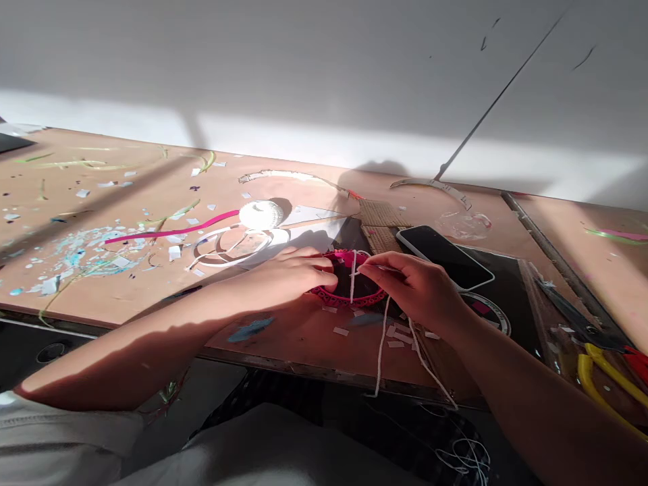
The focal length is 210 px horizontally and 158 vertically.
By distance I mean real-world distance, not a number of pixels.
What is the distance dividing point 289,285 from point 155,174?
1.674ft

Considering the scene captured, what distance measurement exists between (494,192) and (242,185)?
0.63 meters

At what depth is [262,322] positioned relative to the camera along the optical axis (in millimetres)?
256

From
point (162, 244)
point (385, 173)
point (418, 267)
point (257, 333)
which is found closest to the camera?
point (418, 267)

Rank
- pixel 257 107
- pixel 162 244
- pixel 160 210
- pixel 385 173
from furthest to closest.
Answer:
pixel 385 173, pixel 257 107, pixel 160 210, pixel 162 244

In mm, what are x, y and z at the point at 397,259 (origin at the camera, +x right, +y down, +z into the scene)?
(68, 20, 207)

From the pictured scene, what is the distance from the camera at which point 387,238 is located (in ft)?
1.29

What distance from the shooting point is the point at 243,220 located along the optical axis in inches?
13.76

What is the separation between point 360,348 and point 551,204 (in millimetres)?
674

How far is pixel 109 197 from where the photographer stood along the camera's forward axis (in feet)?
1.29

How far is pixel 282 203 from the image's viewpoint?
0.44m

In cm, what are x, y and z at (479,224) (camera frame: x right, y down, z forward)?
(30.0, -4.6, 44.4)

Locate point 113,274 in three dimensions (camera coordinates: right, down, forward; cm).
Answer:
(-29.9, 6.0, 27.8)

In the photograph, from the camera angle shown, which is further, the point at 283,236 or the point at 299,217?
the point at 299,217

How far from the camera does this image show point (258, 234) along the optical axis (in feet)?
1.20

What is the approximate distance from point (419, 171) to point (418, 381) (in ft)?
1.86

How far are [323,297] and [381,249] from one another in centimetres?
15.9

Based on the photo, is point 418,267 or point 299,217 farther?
point 299,217

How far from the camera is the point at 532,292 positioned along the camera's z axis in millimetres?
350

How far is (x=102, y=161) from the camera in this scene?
0.47m

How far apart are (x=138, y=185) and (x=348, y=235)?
465 mm

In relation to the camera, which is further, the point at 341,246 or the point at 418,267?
the point at 341,246

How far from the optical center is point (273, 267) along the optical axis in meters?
0.22
